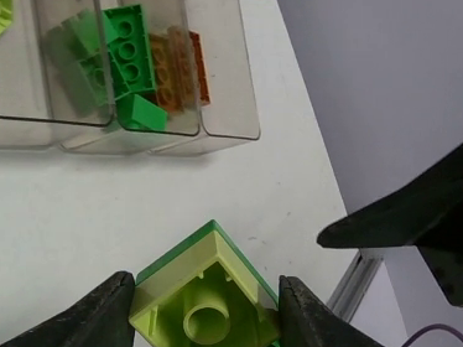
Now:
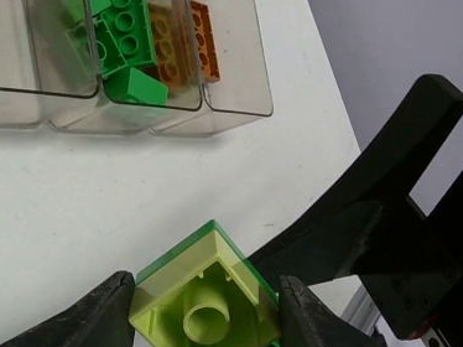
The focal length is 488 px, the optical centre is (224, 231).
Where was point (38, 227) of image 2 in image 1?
[49, 241]
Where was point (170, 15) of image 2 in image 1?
[166, 44]
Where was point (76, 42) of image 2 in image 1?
[86, 70]
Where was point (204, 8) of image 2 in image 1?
[196, 36]
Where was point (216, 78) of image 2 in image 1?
[206, 102]
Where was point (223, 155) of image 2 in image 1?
[211, 173]
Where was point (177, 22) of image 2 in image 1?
[173, 51]
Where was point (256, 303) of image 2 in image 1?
moved
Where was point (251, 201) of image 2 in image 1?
[237, 216]
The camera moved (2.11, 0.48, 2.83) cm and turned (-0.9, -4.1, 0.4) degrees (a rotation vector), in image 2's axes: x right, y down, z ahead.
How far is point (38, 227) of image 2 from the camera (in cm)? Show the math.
Match in image 1: (49, 241)
Lens distortion: small
Corrected for the turn = (49, 241) rotated by (0.9, 4.1, -0.4) degrees = (88, 234)
Disparity in x = 88 - 38 = 50 px
Pixels from centre = 88 - 224 = -136 px
Depth = (focal length * move right - pixels from centre * move ahead) / disparity = (488 * 2.11 - (-136) * 2.83) / 50 = (1029.68 - (-384.88)) / 50 = 1414.56 / 50 = 28.3 cm
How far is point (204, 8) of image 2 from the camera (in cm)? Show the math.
Match in image 1: (196, 36)
Lens distortion: small
Corrected for the turn = (196, 36) rotated by (0.9, 4.1, -0.4) degrees = (229, 27)
Disparity in x = 229 - 204 = 25 px
Pixels from centre = 229 - 224 = 5 px
Depth = (focal length * move right - pixels from centre * move ahead) / disparity = (488 * 2.11 - 5 * 2.83) / 25 = (1029.68 - 14.15) / 25 = 1015.53 / 25 = 40.6 cm
